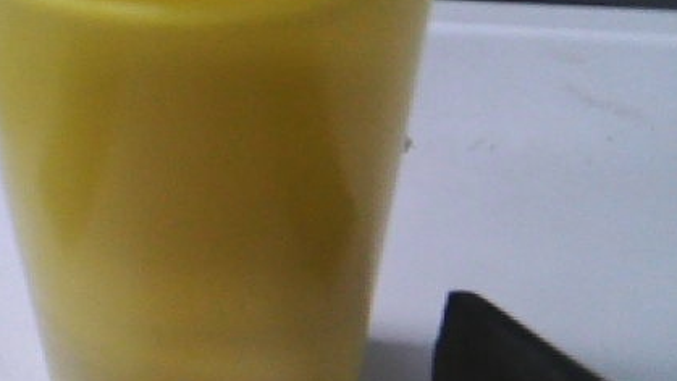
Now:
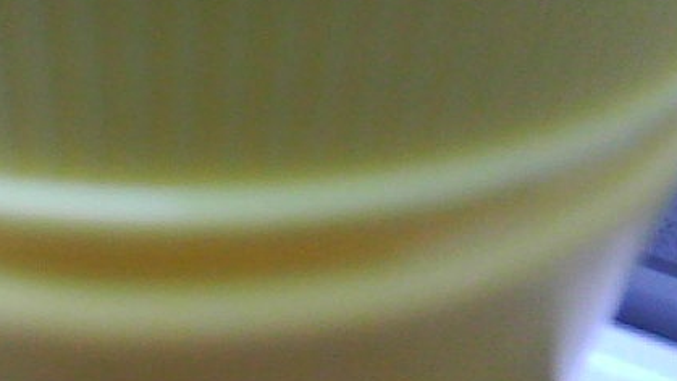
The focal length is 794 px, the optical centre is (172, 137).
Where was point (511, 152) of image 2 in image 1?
out of view
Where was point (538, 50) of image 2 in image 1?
out of view
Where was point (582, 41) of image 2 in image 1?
out of view
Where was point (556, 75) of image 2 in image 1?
out of view
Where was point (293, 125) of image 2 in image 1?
out of view
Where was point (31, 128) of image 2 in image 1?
out of view
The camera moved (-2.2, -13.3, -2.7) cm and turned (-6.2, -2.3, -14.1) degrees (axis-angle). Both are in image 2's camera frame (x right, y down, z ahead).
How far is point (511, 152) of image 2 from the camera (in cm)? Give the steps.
Same point in image 1: out of view, so can't triangulate
Depth by eye: about 17.5 cm
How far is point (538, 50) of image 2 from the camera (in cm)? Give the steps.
Same point in image 1: out of view, so can't triangulate
Depth by eye: about 15.9 cm
